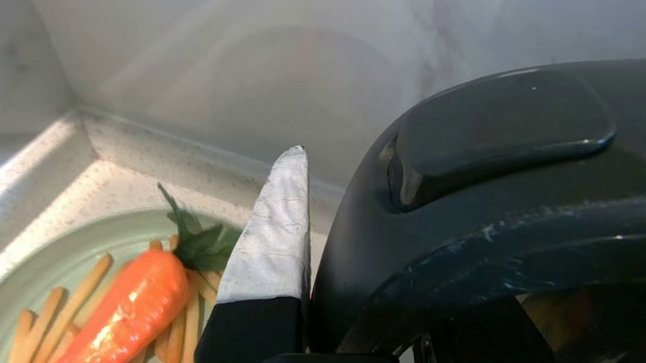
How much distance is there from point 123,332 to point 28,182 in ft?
0.533

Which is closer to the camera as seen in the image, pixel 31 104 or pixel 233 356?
pixel 233 356

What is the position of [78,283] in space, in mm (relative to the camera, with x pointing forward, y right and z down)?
(281, -174, 73)

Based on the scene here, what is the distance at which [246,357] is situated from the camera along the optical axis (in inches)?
2.87

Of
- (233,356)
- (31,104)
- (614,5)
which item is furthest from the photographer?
(31,104)

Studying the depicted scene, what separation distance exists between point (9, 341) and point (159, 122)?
17.7 centimetres

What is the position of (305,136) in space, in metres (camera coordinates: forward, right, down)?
(0.279, -0.012, -0.031)

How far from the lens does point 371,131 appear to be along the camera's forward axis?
10.26 inches

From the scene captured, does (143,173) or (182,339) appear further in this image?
(143,173)

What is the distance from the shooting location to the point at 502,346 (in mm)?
76

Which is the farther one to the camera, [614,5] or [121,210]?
[121,210]

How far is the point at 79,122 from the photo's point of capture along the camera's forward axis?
337mm

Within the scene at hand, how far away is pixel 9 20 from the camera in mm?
270

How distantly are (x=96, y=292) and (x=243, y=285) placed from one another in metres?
0.243

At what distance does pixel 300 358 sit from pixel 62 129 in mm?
344

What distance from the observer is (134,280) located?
0.239m

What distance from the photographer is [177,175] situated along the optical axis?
13.74 inches

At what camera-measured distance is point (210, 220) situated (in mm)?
305

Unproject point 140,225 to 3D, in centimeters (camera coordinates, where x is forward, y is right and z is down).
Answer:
(30.7, -14.1, 3.4)

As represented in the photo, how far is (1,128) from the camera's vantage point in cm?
29.0

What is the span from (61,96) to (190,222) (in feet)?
0.506

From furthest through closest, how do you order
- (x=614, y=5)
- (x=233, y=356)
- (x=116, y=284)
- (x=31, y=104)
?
(x=31, y=104) → (x=116, y=284) → (x=614, y=5) → (x=233, y=356)

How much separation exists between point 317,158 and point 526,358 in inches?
8.99
